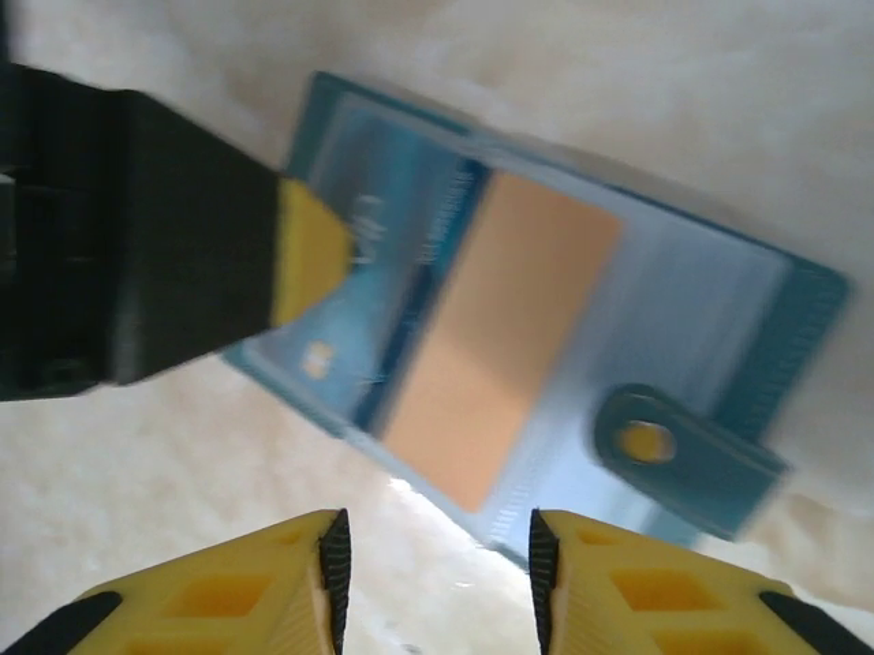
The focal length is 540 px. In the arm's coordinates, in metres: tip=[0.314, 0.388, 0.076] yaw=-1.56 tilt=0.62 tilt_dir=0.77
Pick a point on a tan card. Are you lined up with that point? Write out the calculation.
Tan card: at (497, 336)
Where the gripper would land if lowered vertically: (528, 465)
Gap right in the image ≈ -0.008 m
Gap up in the image ≈ 0.033 m
Image right, in the arm's axes = (cos(yaw), sin(yaw)) = (cos(-1.56), sin(-1.56)) = (0.011, -1.000)
Image up, in the arm's axes = (-sin(yaw), cos(yaw)) = (1.000, 0.011)
Move = gap right × image right + gap up × image up = -0.008 × (0.011, -1.000) + 0.033 × (1.000, 0.011) = (0.033, 0.008) m
Target = tip + move = (0.314, 0.388) + (0.033, 0.008) = (0.347, 0.396) m
Length of the move = √(0.033² + 0.008²) = 0.034 m
Lined up (within 0.02 m)? 0.034 ≥ 0.02, so no
